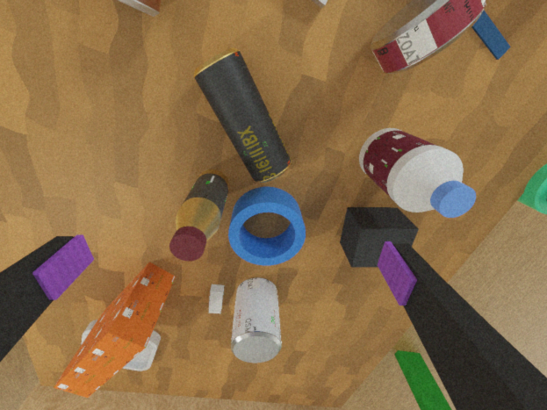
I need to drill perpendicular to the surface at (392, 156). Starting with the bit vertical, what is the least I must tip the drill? 90°
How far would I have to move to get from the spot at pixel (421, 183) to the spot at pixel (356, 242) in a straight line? 13 centimeters
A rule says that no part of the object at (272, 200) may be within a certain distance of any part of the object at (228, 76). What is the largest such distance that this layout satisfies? 2 centimeters
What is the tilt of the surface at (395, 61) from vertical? 25°
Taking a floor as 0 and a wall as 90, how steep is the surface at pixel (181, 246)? 0°
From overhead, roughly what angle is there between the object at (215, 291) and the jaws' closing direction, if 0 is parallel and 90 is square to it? 82°
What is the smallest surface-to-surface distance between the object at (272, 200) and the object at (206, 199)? 2 centimeters
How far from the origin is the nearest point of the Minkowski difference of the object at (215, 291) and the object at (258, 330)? 2 centimeters
